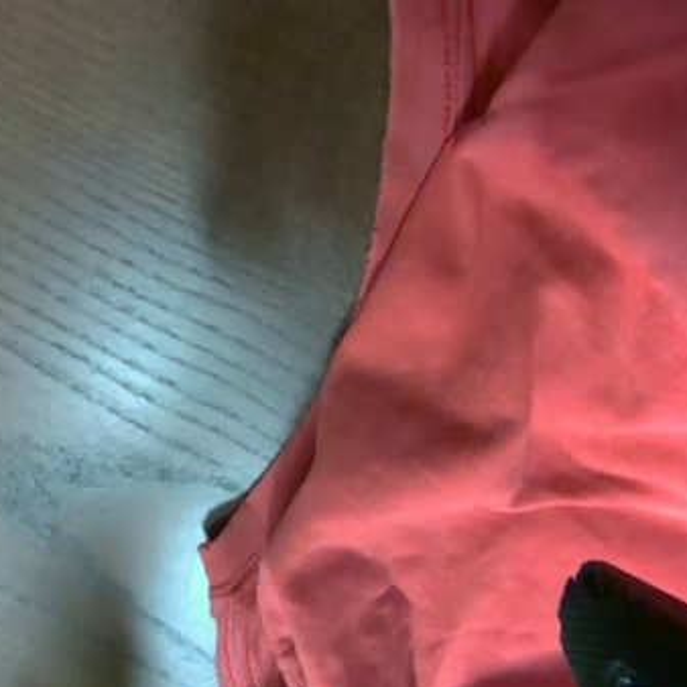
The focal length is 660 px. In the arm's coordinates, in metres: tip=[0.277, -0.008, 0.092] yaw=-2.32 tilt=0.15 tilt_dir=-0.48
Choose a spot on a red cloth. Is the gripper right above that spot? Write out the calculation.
Red cloth: pixel (608, 395)
Where the gripper would land: (261, 371)
Gap right in the image ≈ 0.092 m
Gap up in the image ≈ 0.002 m
Image right, in the arm's axes = (cos(yaw), sin(yaw)) = (cos(-2.32), sin(-2.32)) = (-0.681, -0.732)
Image up, in the arm's axes = (-sin(yaw), cos(yaw)) = (0.732, -0.681)
Move = gap right × image right + gap up × image up = 0.092 × (-0.681, -0.732) + 0.002 × (0.732, -0.681) = (-0.061, -0.069) m
Target = tip + move = (0.277, -0.008) + (-0.061, -0.069) = (0.216, -0.077) m
Length of the move = √((-0.061)² + (-0.069)²) = 0.092 m
Lined up (within 0.02 m)? 0.092 ≥ 0.02, so no
